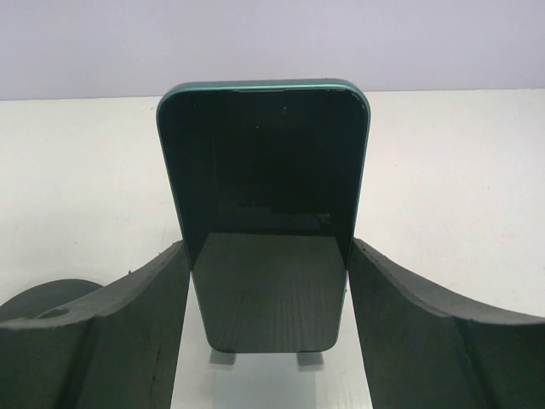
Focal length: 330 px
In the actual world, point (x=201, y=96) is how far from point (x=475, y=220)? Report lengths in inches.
11in
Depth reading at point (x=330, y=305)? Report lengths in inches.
6in
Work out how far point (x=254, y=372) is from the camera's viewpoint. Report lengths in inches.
9in
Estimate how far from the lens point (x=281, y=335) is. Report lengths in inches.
7in
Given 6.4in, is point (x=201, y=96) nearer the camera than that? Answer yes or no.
yes
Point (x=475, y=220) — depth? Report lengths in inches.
12in
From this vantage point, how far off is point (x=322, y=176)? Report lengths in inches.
5in
